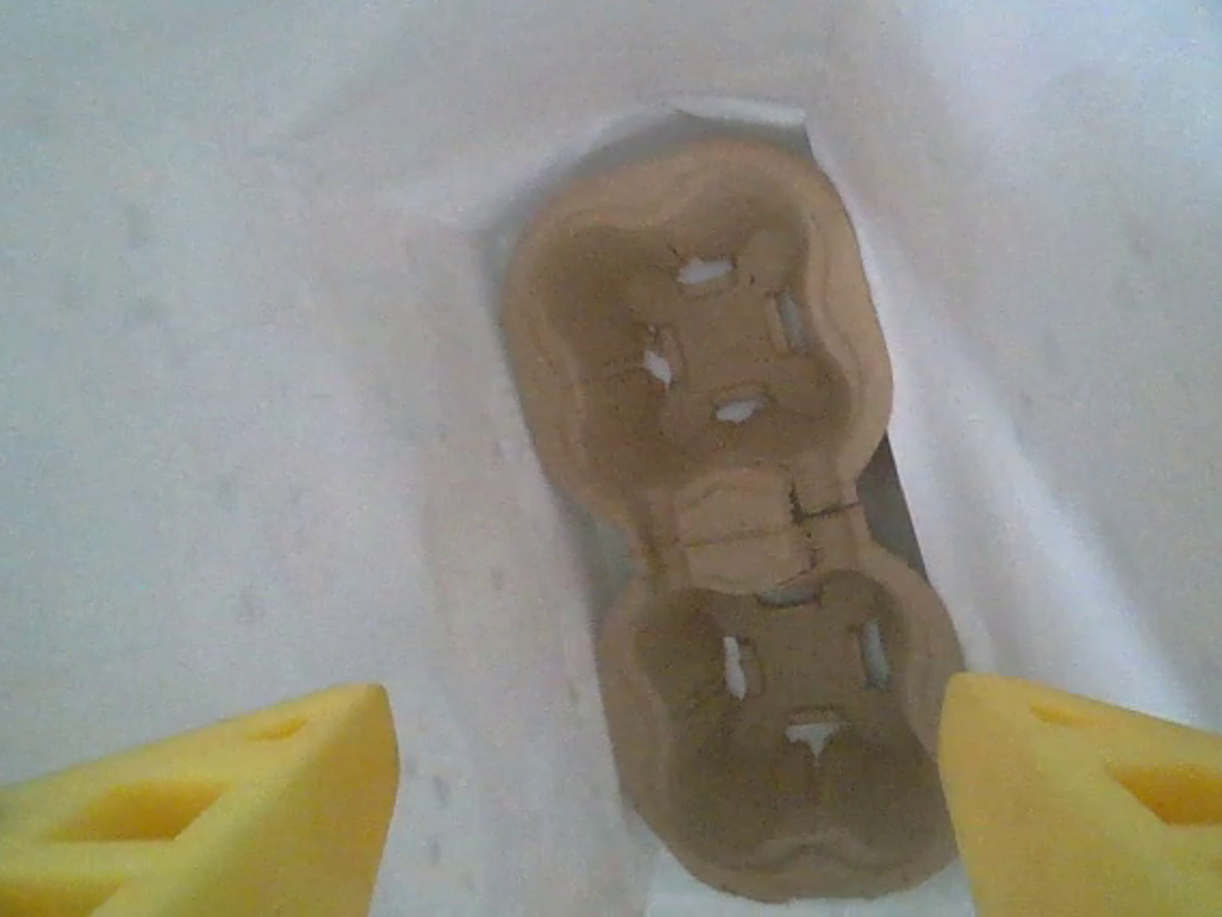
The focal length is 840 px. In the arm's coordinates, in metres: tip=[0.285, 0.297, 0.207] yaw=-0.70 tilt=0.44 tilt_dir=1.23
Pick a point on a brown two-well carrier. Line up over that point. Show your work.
Brown two-well carrier: at (721, 532)
Going straight down, the gripper lands at: (751, 509)
Gap right in the image ~ -0.008 m
Gap up in the image ~ -0.007 m
Image right, in the arm's axes = (cos(yaw), sin(yaw)) = (cos(-0.70), sin(-0.70)) = (0.765, -0.644)
Image up, in the arm's axes = (-sin(yaw), cos(yaw)) = (0.644, 0.765)
Move = gap right * image right + gap up * image up = -0.008 * (0.765, -0.644) + (-0.007) * (0.644, 0.765) = (-0.011, 0.000) m
Target = tip + move = (0.285, 0.297) + (-0.011, 0.000) = (0.274, 0.297) m
Length of the move = sqrt((-0.011)**2 + 0.000**2) = 0.011 m
Lined up already (within 0.02 m)? 0.011 < 0.02, so yes
